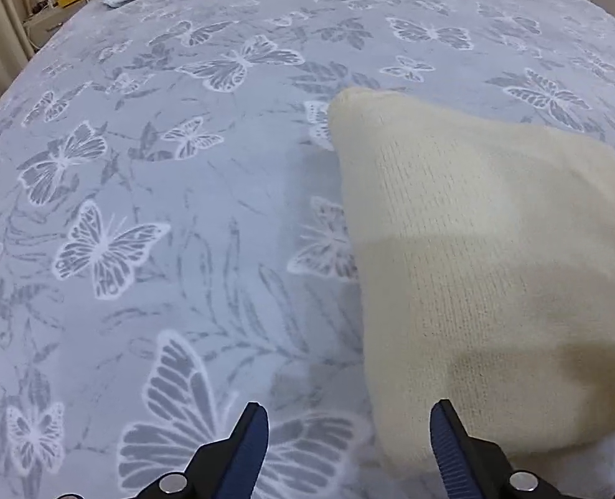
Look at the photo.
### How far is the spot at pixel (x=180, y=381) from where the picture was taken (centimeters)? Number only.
22.4

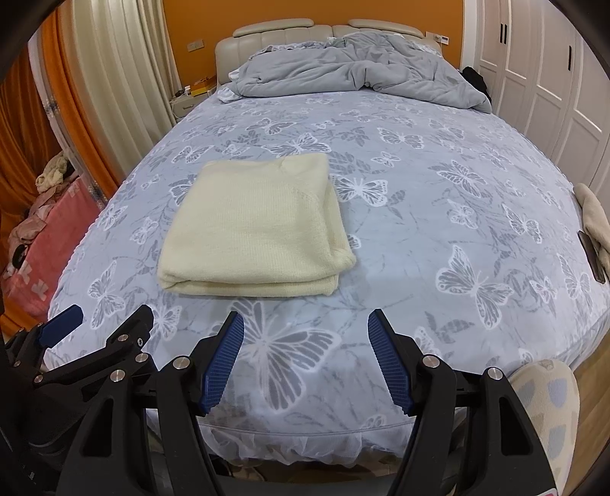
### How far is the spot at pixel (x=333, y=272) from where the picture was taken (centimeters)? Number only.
26.7

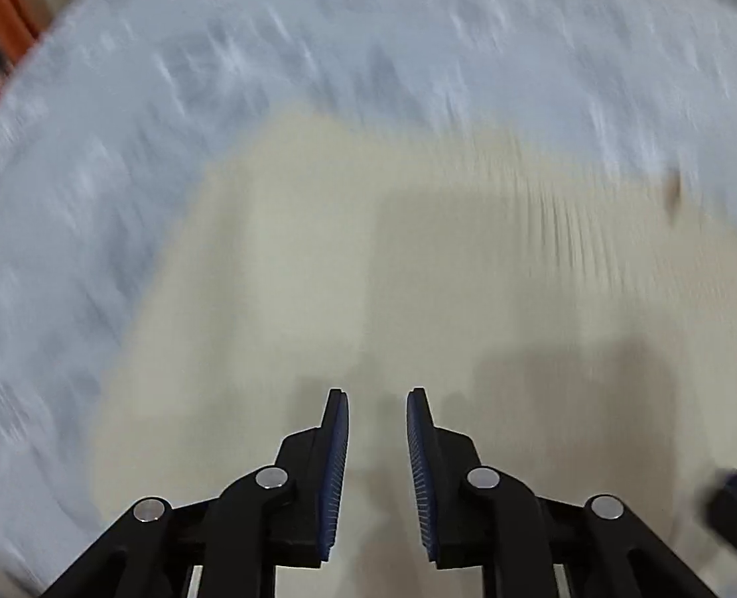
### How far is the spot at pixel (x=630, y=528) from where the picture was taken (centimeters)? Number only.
5.9

